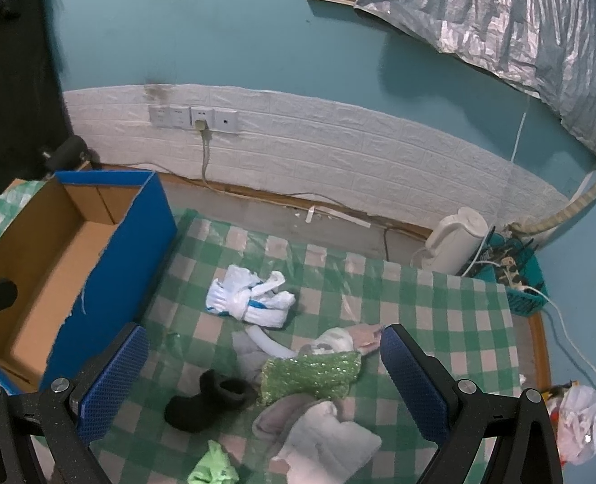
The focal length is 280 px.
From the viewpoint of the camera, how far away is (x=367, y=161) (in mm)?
842

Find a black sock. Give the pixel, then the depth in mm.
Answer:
[205,401], 238 mm

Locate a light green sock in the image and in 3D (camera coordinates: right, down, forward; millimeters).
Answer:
(214,477), at (-71, 223, 183)

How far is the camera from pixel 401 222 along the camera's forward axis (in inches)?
38.90

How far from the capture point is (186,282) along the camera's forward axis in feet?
1.127

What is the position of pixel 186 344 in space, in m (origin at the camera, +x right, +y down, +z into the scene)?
(-0.130, 0.123, 0.295)

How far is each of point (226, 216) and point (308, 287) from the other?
0.655m

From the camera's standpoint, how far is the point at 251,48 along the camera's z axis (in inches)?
24.72

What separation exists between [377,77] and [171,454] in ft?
2.839

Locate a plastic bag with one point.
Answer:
(584, 417)

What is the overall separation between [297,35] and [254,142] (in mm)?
382

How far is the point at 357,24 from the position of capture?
0.536m

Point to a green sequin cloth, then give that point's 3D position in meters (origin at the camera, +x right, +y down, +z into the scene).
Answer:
[313, 374], at (0.019, 0.136, 0.266)

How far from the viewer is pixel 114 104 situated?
79.2 centimetres

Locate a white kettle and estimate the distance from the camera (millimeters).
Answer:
(455,241), 751 millimeters

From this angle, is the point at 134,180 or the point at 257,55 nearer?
the point at 134,180

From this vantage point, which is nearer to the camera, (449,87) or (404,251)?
(449,87)

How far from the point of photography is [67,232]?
0.366 m

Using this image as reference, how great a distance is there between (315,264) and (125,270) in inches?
9.91

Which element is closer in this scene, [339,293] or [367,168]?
[339,293]

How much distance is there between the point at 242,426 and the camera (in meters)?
0.253

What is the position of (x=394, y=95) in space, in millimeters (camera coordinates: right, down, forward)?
(277, -402, 664)
